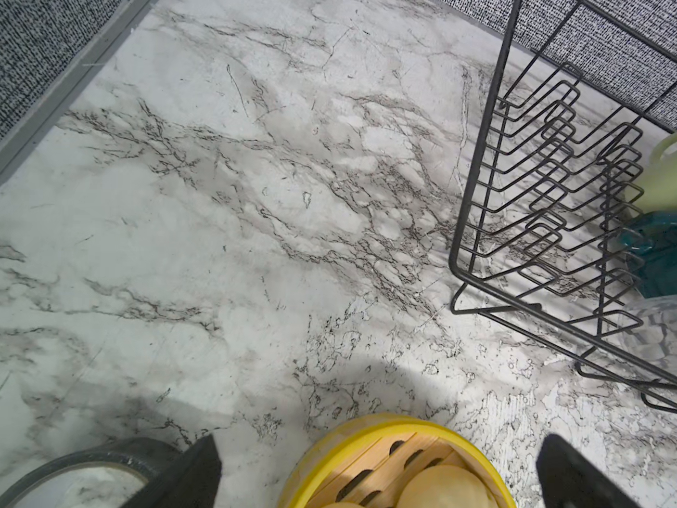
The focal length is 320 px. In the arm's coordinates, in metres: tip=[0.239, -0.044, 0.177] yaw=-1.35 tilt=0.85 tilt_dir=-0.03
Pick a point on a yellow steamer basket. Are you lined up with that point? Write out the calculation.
Yellow steamer basket: pixel (357, 469)
Spot straight below the gripper: (311, 419)
Offset right in the image ≈ 0.031 m
Offset up in the image ≈ -0.028 m
Image right, in the arm's axes = (cos(yaw), sin(yaw)) = (cos(-1.35), sin(-1.35)) = (0.219, -0.976)
Image up, in the arm's axes = (-sin(yaw), cos(yaw)) = (0.976, 0.219)
Move = offset right · image right + offset up · image up = 0.031 · (0.219, -0.976) + (-0.028) · (0.976, 0.219) = (-0.021, -0.036) m
Goal = tip + move = (0.239, -0.044) + (-0.021, -0.036) = (0.218, -0.080) m
Length of the move = √((-0.021)² + (-0.036)²) = 0.042 m
Lined up (within 0.02 m)? 0.042 ≥ 0.02, so no
